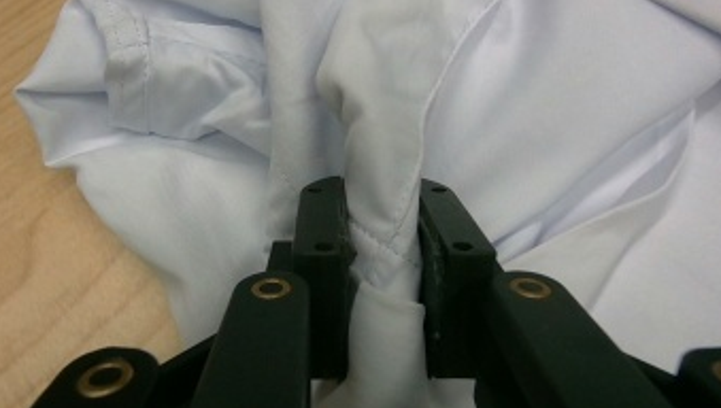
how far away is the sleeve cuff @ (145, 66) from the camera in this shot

The sleeve cuff @ (145, 66) sits about 0.12 meters away.

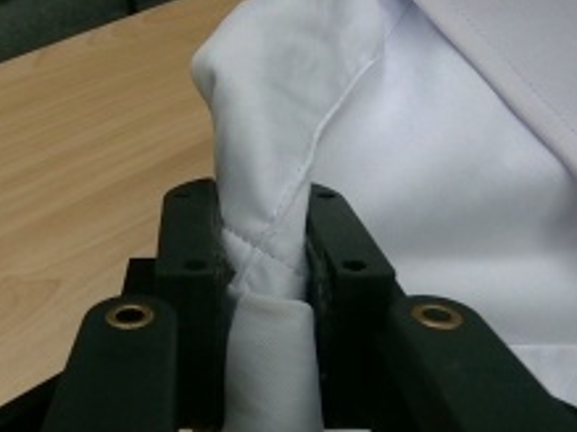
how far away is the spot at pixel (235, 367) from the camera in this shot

The spot at pixel (235, 367) sits about 0.08 meters away.

